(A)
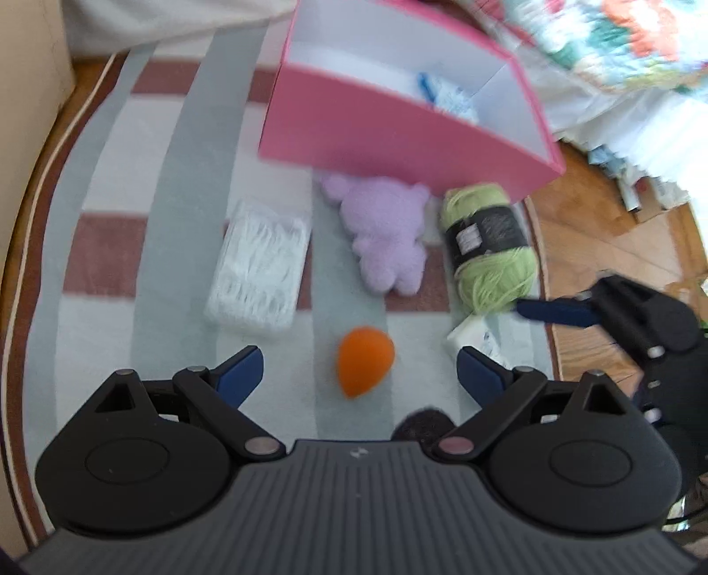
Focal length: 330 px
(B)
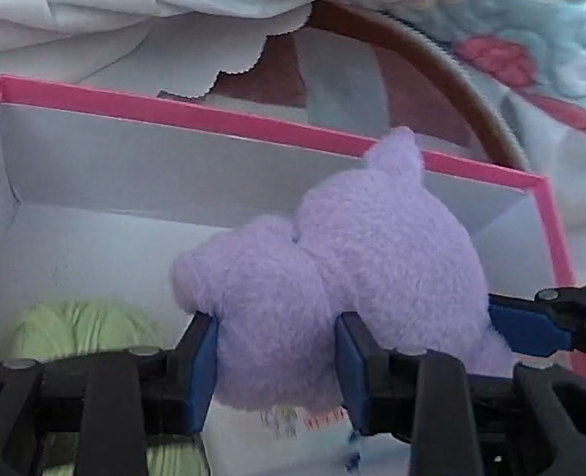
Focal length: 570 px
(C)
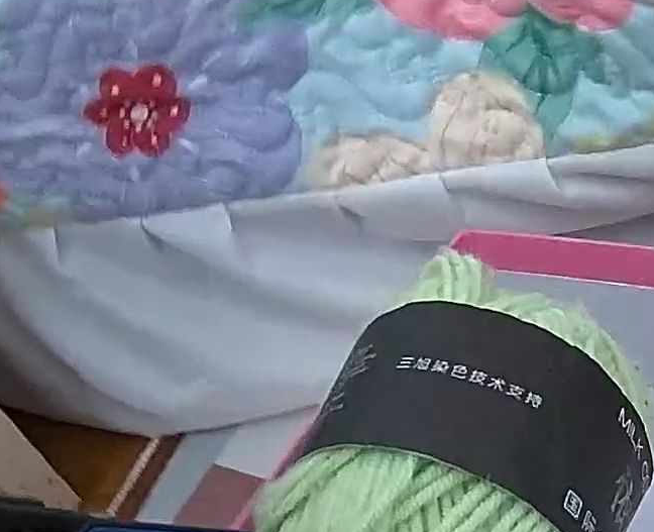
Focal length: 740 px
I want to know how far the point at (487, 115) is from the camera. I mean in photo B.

Maybe 29 centimetres.

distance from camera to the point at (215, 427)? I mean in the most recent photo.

Its depth is about 40 centimetres.

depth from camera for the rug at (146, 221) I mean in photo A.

It's about 22 centimetres away.

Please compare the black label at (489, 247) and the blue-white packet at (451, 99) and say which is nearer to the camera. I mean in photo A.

the black label

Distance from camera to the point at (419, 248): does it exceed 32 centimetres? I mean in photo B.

no

